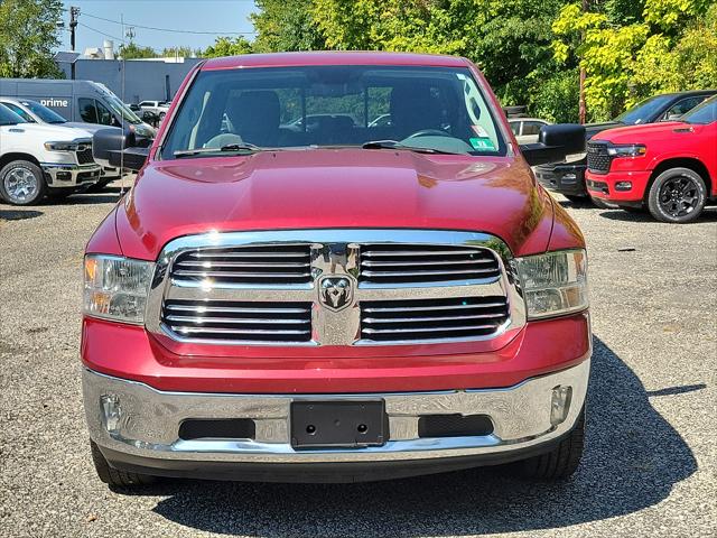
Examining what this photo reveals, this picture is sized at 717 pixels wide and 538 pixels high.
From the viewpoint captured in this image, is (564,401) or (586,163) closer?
(564,401)

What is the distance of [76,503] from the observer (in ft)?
13.3

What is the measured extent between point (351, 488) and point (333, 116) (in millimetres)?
1849

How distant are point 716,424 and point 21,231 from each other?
11.1m

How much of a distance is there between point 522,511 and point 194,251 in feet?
5.28

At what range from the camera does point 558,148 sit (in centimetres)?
532

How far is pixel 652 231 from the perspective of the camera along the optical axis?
12852mm

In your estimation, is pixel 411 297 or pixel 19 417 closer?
pixel 411 297

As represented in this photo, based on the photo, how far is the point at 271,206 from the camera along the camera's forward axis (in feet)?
11.8

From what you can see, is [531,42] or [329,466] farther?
[531,42]

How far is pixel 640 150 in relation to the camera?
43.3ft

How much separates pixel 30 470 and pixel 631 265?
7120 mm

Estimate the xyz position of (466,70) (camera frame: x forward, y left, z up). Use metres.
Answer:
(5.43, -0.57, 1.05)

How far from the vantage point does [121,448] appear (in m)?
3.60

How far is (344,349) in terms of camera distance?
346 cm

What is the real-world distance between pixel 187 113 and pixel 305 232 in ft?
6.19

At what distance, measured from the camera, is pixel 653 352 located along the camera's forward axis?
21.4ft

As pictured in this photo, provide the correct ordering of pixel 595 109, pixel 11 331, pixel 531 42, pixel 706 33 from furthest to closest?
1. pixel 531 42
2. pixel 595 109
3. pixel 706 33
4. pixel 11 331

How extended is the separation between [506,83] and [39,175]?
72.6 feet

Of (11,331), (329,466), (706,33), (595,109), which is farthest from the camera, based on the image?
(595,109)

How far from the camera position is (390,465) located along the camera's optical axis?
11.4ft

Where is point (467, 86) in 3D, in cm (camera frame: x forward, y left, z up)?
(527, -56, 94)

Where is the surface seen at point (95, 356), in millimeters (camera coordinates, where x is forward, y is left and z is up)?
(3611, 925, -310)
